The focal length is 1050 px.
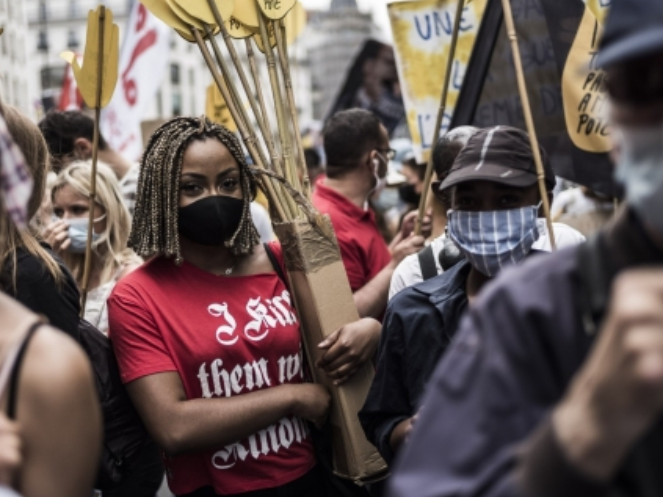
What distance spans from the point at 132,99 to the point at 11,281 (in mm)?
5425

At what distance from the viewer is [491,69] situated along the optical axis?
4.82 m

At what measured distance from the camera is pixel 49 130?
5.56 m

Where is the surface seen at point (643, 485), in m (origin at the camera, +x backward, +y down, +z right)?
(-1.36, 0.30, 0.40)

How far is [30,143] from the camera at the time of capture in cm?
312

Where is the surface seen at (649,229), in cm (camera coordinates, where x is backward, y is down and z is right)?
(-138, -2, 41)

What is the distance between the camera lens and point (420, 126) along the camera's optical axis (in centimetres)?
599

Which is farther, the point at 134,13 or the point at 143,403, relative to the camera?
the point at 134,13

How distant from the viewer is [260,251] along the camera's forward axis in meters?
3.51

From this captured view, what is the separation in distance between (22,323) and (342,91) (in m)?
7.43

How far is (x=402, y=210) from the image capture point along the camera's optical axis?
8252mm

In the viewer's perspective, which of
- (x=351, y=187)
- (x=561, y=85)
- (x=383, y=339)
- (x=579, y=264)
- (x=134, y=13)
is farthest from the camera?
(x=134, y=13)

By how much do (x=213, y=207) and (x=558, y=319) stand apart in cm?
201

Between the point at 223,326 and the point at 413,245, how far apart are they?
1.31 metres

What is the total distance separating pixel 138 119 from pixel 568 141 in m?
4.37

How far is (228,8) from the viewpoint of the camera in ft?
11.5

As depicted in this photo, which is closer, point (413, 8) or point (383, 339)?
point (383, 339)

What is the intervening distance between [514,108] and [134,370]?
243 cm

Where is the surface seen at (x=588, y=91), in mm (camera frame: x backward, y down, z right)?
(-4244, -632, 1036)

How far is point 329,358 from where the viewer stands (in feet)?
10.5

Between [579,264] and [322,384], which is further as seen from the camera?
[322,384]

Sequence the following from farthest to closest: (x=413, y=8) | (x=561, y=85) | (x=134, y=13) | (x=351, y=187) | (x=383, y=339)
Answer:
(x=134, y=13)
(x=413, y=8)
(x=351, y=187)
(x=561, y=85)
(x=383, y=339)

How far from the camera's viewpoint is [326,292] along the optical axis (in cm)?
328
